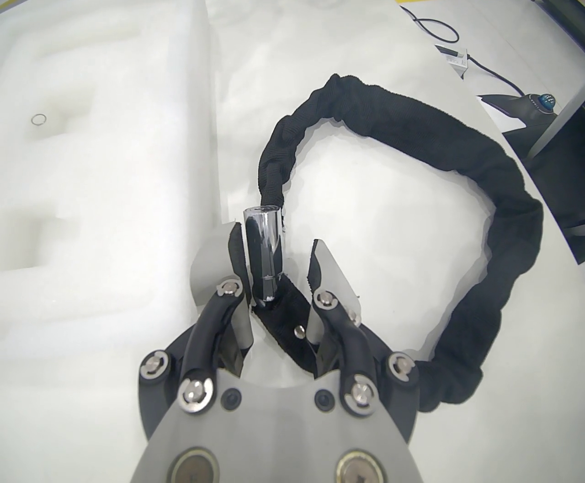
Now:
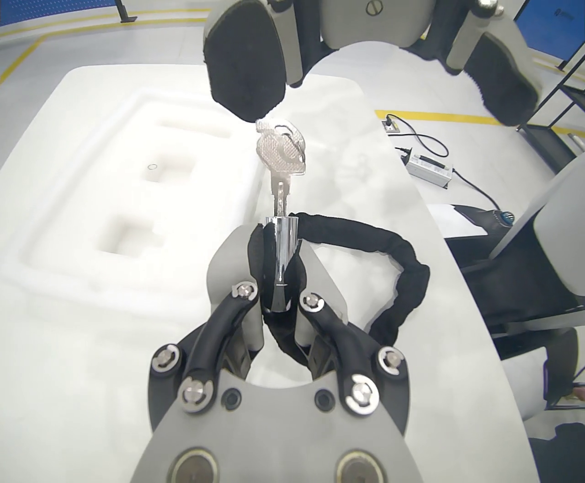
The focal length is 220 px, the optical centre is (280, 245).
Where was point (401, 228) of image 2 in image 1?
hidden
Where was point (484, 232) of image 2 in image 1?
[522, 124]
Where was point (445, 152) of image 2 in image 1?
[455, 37]
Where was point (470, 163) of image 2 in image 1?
[486, 45]
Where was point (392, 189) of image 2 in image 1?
[416, 69]
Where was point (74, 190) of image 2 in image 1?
out of view
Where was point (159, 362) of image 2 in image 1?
on the gripper
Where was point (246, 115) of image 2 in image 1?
out of view
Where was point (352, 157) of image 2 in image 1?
[346, 32]
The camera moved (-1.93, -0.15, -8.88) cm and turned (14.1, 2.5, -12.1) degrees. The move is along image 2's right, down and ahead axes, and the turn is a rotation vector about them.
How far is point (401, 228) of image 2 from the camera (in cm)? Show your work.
Same point in image 1: hidden, so can't triangulate
Depth: about 29.1 cm
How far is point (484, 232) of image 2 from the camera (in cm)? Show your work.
Same point in image 1: (522, 124)
Lens distortion: too large to triangulate
Depth: about 60.3 cm
